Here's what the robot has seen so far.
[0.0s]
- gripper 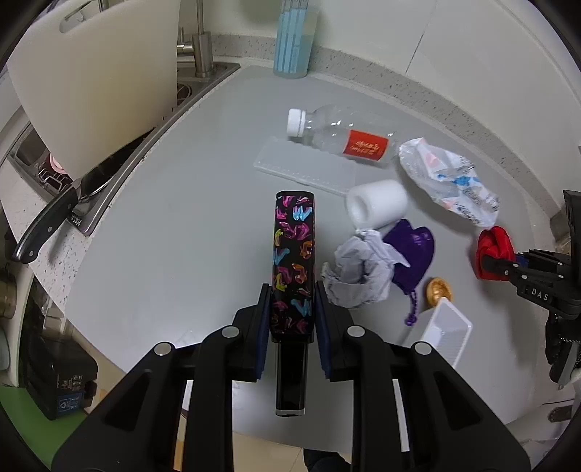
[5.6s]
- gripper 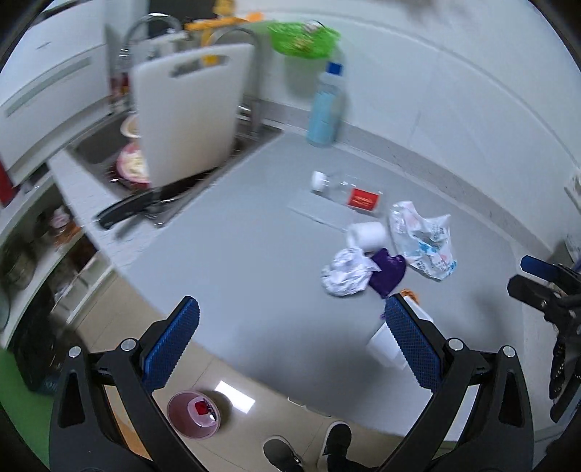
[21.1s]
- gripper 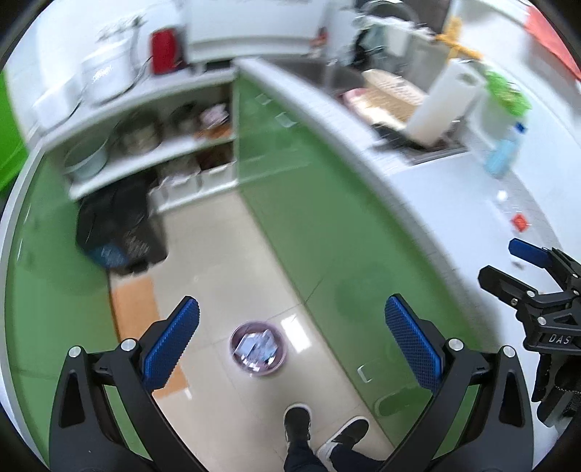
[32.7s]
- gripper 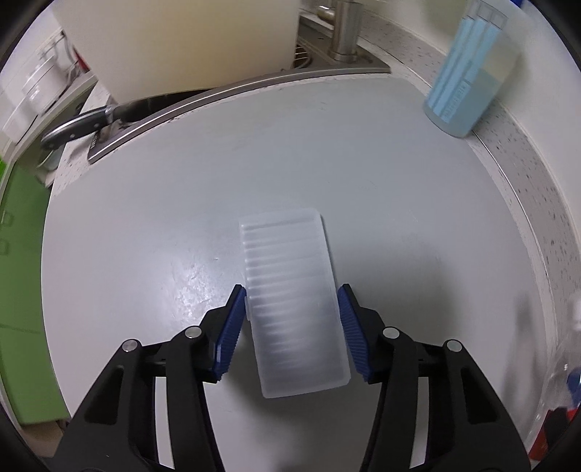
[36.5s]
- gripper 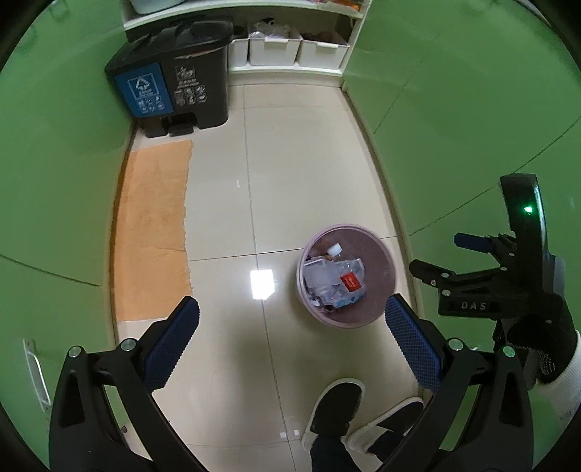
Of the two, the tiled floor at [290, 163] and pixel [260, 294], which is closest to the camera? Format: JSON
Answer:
{"value": "pixel [260, 294]"}
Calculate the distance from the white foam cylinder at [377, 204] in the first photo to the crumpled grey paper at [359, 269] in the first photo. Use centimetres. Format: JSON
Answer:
{"value_cm": 6.4}
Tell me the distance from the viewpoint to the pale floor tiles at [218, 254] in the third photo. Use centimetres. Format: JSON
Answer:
{"value_cm": 113.1}
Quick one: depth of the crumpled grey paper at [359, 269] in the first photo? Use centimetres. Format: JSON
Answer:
{"value_cm": 15.2}
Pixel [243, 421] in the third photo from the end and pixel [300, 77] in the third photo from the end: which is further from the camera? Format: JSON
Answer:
{"value": "pixel [243, 421] in the third photo from the end"}
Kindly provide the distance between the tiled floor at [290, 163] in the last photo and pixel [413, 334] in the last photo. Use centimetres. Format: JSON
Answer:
{"value_cm": 70.9}
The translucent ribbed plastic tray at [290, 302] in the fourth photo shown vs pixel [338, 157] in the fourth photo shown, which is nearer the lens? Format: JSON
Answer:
{"value": "translucent ribbed plastic tray at [290, 302] in the fourth photo shown"}
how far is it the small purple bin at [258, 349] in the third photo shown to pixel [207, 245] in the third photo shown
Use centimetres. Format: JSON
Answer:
{"value_cm": 61.7}
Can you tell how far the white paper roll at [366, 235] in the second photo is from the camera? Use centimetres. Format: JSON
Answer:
{"value_cm": 29.2}
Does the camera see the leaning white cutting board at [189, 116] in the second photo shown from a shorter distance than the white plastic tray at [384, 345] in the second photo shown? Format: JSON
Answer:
{"value": false}
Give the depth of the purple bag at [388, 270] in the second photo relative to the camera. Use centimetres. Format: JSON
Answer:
{"value_cm": 27.5}
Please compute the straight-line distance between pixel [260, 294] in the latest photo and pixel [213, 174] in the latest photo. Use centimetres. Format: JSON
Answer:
{"value_cm": 41.0}
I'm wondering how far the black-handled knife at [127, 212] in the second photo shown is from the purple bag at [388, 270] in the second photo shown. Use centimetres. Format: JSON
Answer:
{"value_cm": 39.1}
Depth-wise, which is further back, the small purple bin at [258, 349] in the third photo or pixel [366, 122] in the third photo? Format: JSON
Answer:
{"value": "small purple bin at [258, 349] in the third photo"}
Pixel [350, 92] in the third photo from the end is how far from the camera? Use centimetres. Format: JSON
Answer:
{"value_cm": 53.7}
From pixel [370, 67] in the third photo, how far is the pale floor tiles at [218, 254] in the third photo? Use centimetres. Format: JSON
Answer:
{"value_cm": 116.3}
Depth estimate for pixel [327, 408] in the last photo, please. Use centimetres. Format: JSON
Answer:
{"value_cm": 47.4}
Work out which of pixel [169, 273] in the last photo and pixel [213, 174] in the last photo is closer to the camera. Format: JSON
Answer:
{"value": "pixel [169, 273] in the last photo"}
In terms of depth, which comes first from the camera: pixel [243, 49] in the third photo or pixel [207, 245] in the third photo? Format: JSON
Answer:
{"value": "pixel [243, 49] in the third photo"}
